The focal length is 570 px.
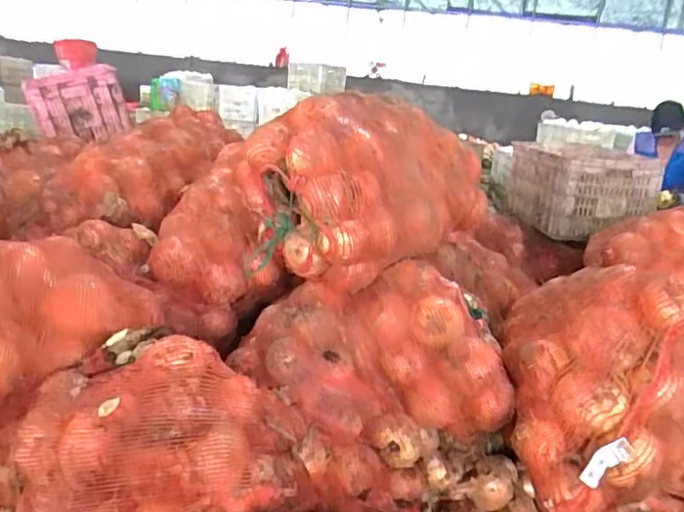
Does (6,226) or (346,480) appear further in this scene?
(6,226)

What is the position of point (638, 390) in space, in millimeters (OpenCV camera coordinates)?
(431, 195, 831)

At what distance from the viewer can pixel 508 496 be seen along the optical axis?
1.072 m

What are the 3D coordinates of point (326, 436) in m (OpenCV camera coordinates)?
(-0.025, 0.293, 0.929)

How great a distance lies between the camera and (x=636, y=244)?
1476 mm

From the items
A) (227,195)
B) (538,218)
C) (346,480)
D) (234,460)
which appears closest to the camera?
(234,460)

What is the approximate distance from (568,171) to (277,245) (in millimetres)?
1127

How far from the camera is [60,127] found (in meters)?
2.017

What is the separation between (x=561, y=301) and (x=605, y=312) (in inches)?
6.05

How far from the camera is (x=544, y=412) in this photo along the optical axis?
2.813 feet

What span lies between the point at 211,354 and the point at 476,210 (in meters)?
0.859

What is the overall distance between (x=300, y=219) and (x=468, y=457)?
22.01 inches

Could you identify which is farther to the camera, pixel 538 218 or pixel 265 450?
pixel 538 218

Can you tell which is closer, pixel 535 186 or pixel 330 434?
pixel 330 434

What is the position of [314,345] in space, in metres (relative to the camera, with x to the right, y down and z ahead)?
(-0.047, 0.151, 0.965)

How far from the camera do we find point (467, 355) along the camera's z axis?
904 millimetres

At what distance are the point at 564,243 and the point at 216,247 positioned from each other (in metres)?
1.210

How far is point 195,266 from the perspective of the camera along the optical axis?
42.63 inches

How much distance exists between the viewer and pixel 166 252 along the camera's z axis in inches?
42.33

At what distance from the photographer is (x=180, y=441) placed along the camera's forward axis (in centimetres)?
67.3

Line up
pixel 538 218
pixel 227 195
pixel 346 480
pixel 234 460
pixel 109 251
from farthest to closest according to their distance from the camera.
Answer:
pixel 538 218, pixel 227 195, pixel 109 251, pixel 346 480, pixel 234 460

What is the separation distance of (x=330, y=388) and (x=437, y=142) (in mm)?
564

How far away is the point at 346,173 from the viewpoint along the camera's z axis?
93.0cm
